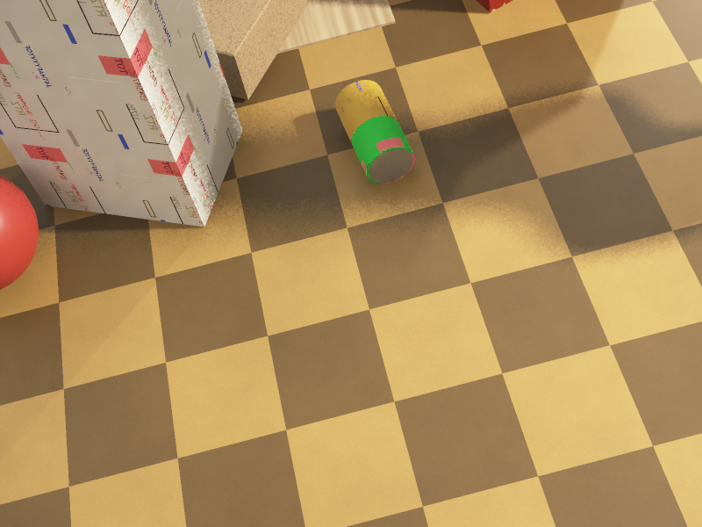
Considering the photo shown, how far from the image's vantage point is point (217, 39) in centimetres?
51.8

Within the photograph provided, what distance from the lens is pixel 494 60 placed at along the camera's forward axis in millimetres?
532

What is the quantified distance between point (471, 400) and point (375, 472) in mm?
52

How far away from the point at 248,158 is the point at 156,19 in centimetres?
11.6

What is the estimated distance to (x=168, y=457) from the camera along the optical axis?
42.8cm

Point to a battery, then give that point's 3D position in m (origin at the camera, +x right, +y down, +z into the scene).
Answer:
(375,132), at (0.012, -0.065, 0.481)

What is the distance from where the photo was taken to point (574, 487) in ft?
1.302

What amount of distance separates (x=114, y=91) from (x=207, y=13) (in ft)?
0.426

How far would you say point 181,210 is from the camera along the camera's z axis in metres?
0.487

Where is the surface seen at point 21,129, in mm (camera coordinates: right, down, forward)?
(-155, -63, 461)

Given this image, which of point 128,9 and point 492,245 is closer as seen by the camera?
point 128,9

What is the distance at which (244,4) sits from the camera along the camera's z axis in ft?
1.739

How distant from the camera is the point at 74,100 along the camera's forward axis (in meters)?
0.431

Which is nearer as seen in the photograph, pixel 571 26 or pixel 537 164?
pixel 537 164

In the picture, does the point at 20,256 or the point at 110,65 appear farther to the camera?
the point at 20,256

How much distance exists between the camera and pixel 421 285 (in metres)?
0.459

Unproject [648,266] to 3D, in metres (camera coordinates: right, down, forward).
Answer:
(0.137, 0.001, 0.449)

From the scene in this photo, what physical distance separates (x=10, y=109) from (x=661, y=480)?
32.8 cm
